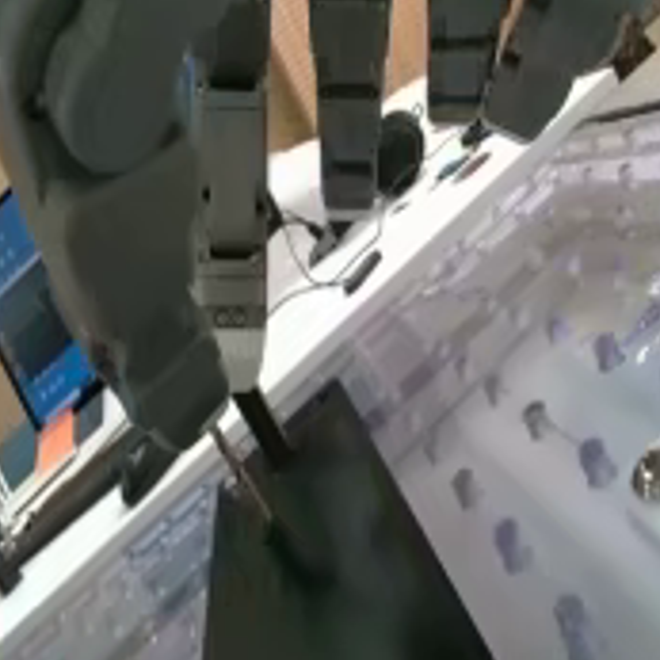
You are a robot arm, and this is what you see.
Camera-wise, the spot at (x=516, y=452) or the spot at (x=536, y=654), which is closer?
The spot at (x=536, y=654).

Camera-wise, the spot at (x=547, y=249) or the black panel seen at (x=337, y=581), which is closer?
The black panel seen at (x=337, y=581).

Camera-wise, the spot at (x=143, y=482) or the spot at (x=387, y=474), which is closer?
The spot at (x=387, y=474).

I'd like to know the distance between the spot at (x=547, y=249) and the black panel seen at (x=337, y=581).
14.1 cm.

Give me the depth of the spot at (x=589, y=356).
15.0 cm.

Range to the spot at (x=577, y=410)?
13.8 cm.

